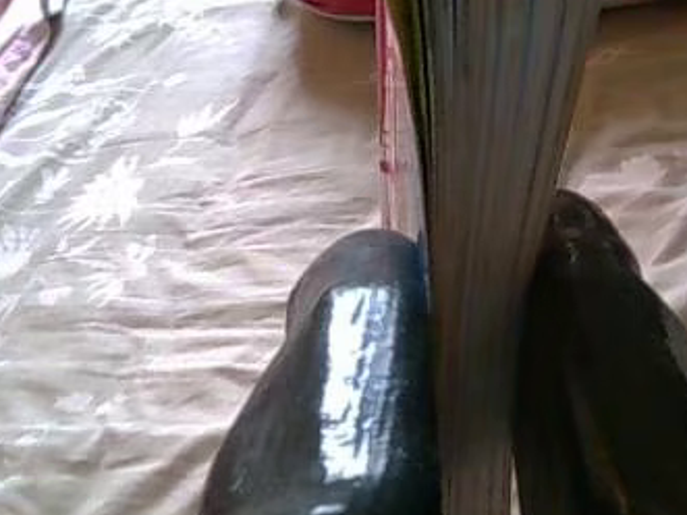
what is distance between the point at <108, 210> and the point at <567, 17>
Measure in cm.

about 69.5 cm

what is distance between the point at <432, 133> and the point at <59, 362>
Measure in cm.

about 58.2 cm

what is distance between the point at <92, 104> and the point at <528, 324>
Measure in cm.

about 84.8 cm

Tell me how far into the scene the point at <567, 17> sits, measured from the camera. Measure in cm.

about 6.6 cm

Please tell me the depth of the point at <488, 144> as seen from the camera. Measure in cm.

about 6.9 cm

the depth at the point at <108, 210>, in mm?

about 727 mm

